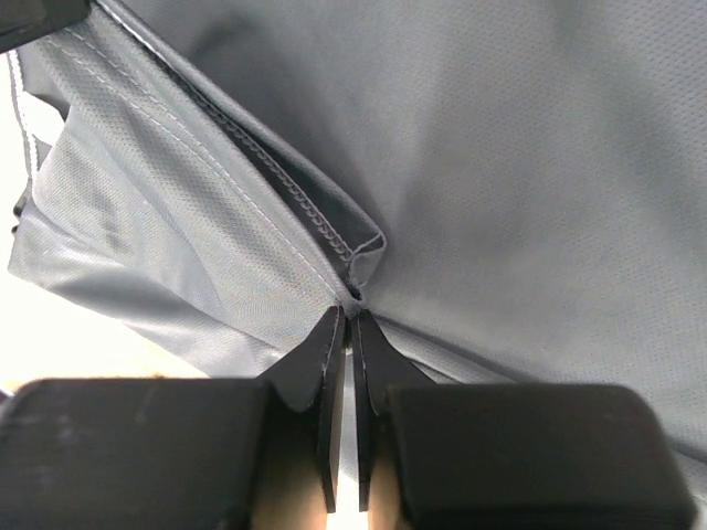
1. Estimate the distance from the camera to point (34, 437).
The estimated depth of point (34, 437) from the camera is 3.2 centimetres.
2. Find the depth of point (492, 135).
From the lens, point (492, 135) is about 12.3 centimetres away.
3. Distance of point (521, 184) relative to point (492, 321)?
The real-world distance between point (492, 321) and point (521, 184) is approximately 4.9 centimetres.
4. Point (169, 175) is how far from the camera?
By my estimate, point (169, 175) is 16.7 centimetres from the camera.
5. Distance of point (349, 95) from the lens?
The distance between the camera and point (349, 95) comes out to 13.8 centimetres.
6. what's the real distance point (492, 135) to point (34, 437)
The estimated distance from point (34, 437) to point (492, 135) is 12.2 centimetres.
